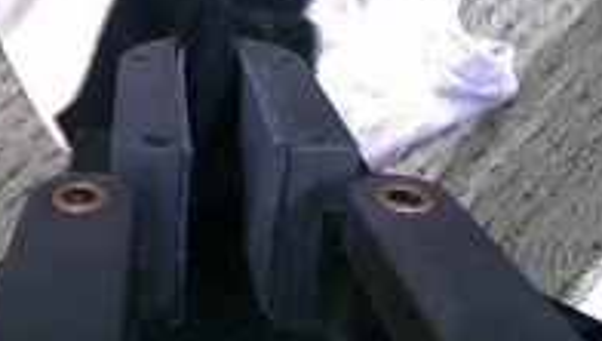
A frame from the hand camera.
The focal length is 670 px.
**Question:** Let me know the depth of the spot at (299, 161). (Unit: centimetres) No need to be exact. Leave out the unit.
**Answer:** 9

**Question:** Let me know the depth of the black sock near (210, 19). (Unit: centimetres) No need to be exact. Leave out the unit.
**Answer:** 11

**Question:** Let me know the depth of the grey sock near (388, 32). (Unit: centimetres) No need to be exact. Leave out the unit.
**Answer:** 27

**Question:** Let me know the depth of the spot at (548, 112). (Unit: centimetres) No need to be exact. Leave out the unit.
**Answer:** 31

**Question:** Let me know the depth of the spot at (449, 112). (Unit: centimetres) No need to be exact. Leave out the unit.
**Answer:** 28

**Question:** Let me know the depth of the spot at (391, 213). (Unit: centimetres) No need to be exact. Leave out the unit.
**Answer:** 8

